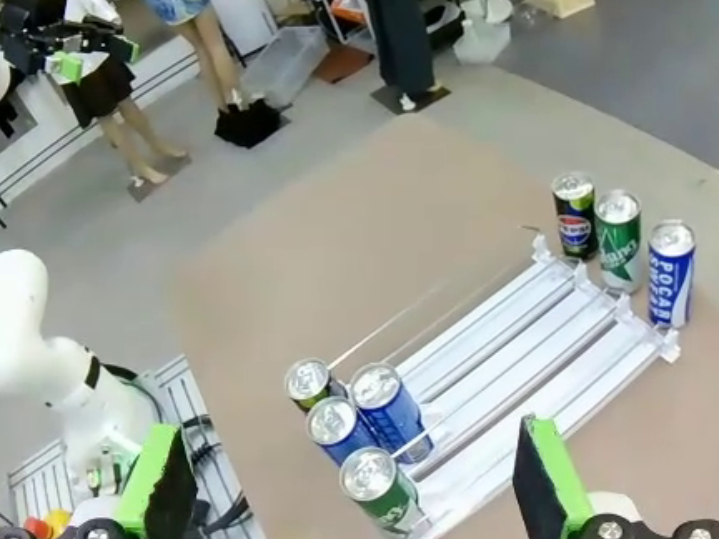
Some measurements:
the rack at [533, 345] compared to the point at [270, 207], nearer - The rack at [533, 345].
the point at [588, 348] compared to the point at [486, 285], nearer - The point at [588, 348].
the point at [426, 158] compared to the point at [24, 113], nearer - The point at [426, 158].
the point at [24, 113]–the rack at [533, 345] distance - 422.4 cm.
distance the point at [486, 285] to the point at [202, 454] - 53.5 cm.
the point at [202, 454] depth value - 94.0 cm.
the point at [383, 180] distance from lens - 102.3 cm.
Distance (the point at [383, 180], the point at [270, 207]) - 22.1 cm.
